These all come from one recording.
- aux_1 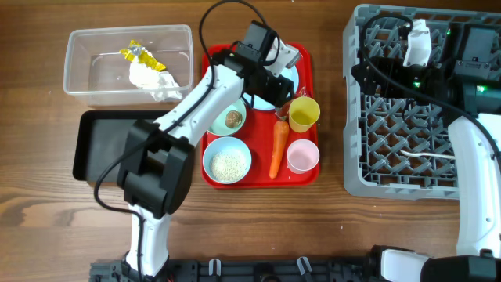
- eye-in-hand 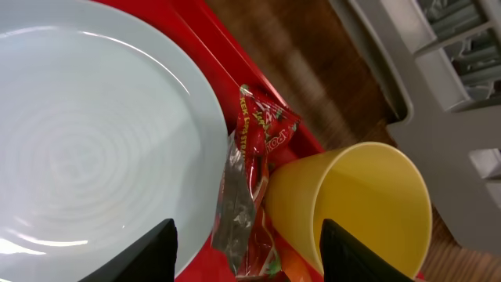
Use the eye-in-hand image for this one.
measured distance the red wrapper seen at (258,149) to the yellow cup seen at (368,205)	8.1 cm
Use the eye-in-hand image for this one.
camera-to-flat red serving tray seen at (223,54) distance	18.5 cm
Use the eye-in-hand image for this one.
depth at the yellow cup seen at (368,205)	16.2 cm
